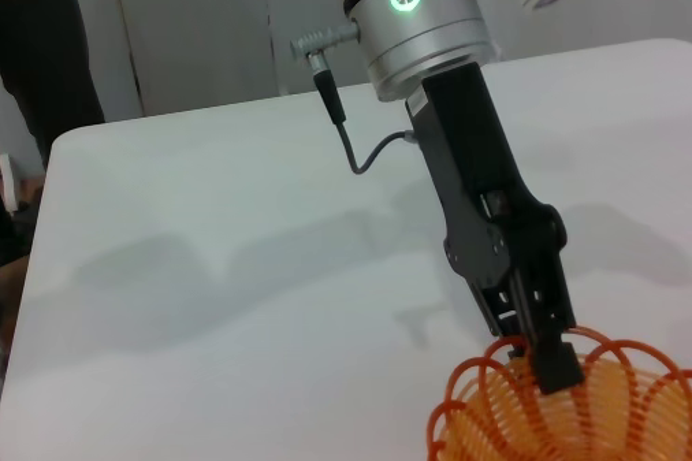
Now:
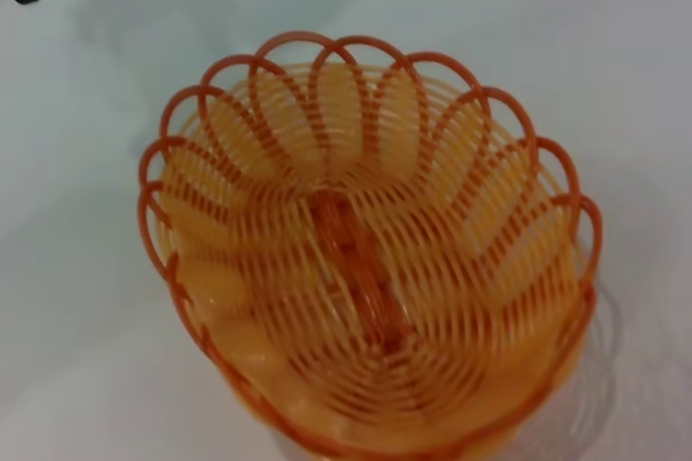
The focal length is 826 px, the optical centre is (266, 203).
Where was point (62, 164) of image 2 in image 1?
[331, 387]
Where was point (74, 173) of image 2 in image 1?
[341, 398]
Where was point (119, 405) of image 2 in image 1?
out of view
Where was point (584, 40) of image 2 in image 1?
out of view
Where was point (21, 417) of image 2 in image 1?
out of view
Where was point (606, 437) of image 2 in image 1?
out of view
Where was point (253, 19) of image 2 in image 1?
hidden
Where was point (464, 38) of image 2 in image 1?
out of view
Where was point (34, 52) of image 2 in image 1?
[315, 278]
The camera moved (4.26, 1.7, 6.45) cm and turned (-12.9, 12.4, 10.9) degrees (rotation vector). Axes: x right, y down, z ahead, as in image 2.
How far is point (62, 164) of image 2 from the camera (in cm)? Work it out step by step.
Same point in image 1: (331, 387)
Lens distortion: small
Without the rotation = (331, 387) rotated by (12.9, -12.4, -10.9) degrees = (168, 200)
Disparity in x = 168 - 62 = 106 px
Pixels from centre = 168 - 266 = -98 px
Depth = (focal length * move right - pixels from centre * move ahead) / disparity = (826 * 4.26 - (-98) * 6.45) / 106 = (3518.76 - (-632.1)) / 106 = 4150.86 / 106 = 39.2 cm
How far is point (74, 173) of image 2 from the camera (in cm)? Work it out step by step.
Same point in image 1: (341, 398)
Lens distortion: small
Without the rotation = (341, 398) rotated by (12.9, -12.4, -10.9) degrees = (179, 209)
Disparity in x = 179 - 74 = 105 px
Pixels from centre = 179 - 266 = -87 px
Depth = (focal length * move right - pixels from centre * move ahead) / disparity = (826 * 4.26 - (-87) * 6.45) / 105 = (3518.76 - (-561.15)) / 105 = 4079.91 / 105 = 38.9 cm
